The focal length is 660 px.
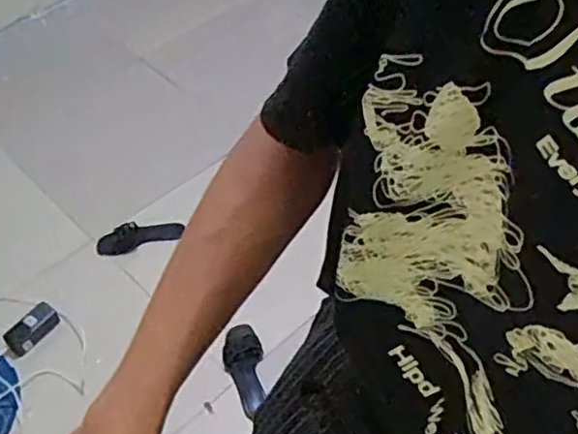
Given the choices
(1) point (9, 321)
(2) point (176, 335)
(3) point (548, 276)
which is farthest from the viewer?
(1) point (9, 321)

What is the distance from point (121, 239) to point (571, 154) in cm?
167.0

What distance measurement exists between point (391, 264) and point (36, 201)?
1.72m

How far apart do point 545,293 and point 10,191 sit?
1.87m

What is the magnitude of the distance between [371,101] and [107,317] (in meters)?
1.49

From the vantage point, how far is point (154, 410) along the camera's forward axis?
0.40 metres

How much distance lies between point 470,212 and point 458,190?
0.51 inches

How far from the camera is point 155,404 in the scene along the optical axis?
40.2cm

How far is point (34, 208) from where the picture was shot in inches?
73.97

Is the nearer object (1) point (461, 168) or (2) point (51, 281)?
(1) point (461, 168)

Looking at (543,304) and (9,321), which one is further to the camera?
(9,321)

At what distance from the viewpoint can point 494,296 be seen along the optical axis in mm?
334

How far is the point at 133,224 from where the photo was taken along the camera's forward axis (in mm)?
1852

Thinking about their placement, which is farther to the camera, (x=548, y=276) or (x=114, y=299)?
(x=114, y=299)

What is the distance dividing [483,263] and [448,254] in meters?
0.02

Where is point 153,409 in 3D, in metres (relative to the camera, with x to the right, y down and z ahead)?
(-0.083, 0.118, 0.401)

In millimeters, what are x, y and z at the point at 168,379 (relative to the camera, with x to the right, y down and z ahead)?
(-75, 101, 407)

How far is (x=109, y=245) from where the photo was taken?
1.81 m

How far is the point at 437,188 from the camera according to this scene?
33.0 cm

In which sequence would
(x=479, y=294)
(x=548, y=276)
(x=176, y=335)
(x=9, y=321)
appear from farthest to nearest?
(x=9, y=321), (x=176, y=335), (x=479, y=294), (x=548, y=276)

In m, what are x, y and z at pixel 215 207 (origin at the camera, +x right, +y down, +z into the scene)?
(-0.049, -0.006, 0.432)

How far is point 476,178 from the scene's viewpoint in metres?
0.32

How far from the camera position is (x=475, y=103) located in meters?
0.29
